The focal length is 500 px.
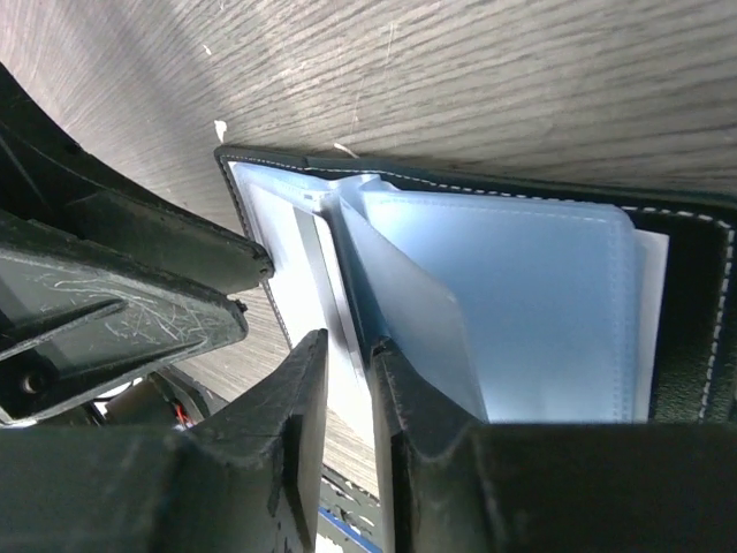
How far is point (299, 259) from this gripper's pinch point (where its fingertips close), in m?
0.029

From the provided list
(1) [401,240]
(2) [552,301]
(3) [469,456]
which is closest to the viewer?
(3) [469,456]

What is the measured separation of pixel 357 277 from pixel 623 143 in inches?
2.84

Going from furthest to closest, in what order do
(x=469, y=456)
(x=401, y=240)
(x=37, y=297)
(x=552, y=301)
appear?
(x=37, y=297) → (x=401, y=240) → (x=552, y=301) → (x=469, y=456)

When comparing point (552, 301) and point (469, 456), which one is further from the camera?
point (552, 301)

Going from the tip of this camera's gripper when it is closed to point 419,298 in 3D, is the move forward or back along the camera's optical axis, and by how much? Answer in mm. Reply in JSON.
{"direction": "back", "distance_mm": 30}

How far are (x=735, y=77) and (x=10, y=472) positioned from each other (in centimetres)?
8.6

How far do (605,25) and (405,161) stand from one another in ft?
0.167

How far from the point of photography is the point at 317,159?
0.450 feet

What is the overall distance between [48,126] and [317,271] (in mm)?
111

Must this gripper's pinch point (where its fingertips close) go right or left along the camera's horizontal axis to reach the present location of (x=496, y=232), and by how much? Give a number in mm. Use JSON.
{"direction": "right", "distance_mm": 31}

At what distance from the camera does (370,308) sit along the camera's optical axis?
0.444ft

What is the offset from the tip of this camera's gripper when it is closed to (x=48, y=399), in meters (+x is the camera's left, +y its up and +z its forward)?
(0.094, -0.018, 0.003)

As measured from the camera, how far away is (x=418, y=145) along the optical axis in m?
0.109

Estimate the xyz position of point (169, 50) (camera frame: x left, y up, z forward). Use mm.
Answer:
(67, 76, 167)

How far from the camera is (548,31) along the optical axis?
0.254 ft

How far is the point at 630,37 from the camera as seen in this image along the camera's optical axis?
7.0 cm

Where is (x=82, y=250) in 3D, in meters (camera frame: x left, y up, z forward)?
(0.080, 0.007, 0.137)

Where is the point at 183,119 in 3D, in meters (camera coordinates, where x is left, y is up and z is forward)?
(0.070, 0.059, 0.186)

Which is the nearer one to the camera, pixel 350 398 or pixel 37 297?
pixel 37 297

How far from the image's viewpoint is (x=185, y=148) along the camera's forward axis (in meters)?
0.198

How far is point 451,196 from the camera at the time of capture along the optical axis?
104 millimetres

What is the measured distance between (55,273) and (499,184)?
12.0 centimetres

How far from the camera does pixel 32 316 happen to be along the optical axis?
0.145 meters

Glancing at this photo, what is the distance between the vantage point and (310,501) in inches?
3.80

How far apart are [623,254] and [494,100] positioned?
0.114 feet
